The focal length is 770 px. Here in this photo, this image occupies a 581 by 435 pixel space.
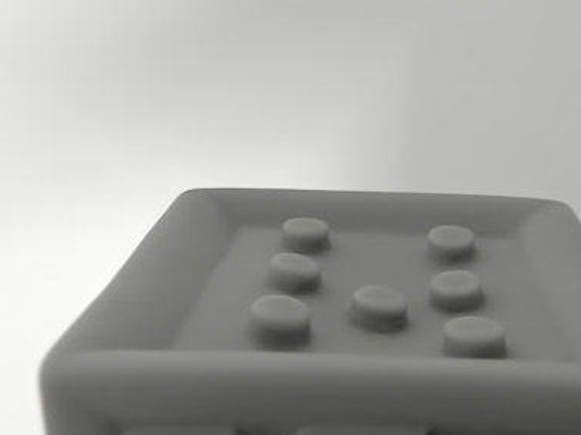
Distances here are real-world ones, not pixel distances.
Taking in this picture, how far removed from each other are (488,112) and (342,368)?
11.5 cm

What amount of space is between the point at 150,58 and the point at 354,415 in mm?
124

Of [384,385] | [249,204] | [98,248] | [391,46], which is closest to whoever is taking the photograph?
[384,385]

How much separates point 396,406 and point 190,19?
0.124 meters

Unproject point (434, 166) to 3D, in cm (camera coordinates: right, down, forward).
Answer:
(3.3, -1.2, 17.6)

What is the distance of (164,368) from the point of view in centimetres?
7.1

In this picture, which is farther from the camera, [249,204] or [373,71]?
[373,71]

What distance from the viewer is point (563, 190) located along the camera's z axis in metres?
0.175

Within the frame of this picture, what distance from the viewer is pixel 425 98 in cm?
17.2

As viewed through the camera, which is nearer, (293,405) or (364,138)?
(293,405)

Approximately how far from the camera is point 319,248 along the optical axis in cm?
9.7

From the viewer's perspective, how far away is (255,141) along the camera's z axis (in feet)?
0.588

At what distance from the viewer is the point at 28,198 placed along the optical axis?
0.189 meters

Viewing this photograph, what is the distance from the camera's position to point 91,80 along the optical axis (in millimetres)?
179

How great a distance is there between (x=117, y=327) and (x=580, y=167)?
5.06 inches

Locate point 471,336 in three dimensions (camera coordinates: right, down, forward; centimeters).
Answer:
(1.7, 1.1, 7.3)

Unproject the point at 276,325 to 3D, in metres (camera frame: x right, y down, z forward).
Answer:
(-0.001, 0.011, 0.076)

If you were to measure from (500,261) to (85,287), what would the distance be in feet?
0.413

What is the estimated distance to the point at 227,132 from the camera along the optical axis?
179 millimetres

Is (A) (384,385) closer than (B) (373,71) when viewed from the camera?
Yes

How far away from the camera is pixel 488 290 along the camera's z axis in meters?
0.086

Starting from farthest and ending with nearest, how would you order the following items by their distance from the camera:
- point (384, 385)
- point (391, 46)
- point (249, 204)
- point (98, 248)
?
1. point (98, 248)
2. point (391, 46)
3. point (249, 204)
4. point (384, 385)

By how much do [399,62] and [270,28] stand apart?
2.9 cm
